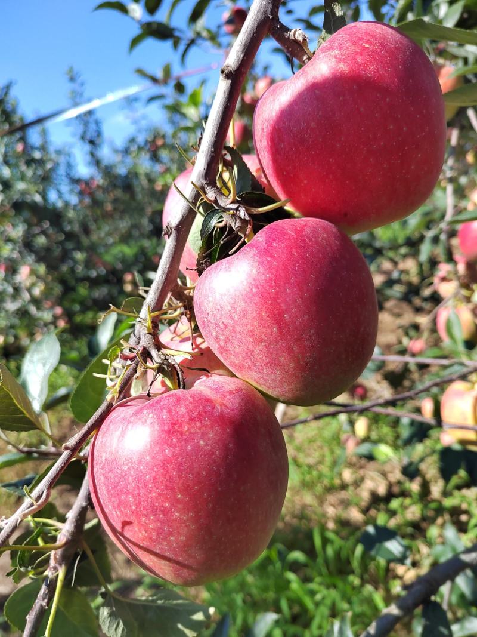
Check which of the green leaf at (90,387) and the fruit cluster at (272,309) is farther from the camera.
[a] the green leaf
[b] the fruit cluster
[a] the green leaf
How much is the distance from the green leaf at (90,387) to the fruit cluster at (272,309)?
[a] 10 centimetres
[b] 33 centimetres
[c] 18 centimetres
[a] 10 centimetres
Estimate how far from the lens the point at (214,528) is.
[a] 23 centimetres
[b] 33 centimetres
[a] 23 centimetres
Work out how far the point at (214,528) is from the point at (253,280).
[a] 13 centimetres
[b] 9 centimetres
[b] 9 centimetres
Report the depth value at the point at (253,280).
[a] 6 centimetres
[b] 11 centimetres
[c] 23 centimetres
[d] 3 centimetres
[c] 23 centimetres
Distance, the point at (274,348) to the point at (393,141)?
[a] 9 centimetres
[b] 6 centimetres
[a] 9 centimetres
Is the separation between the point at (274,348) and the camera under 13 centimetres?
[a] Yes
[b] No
[b] No
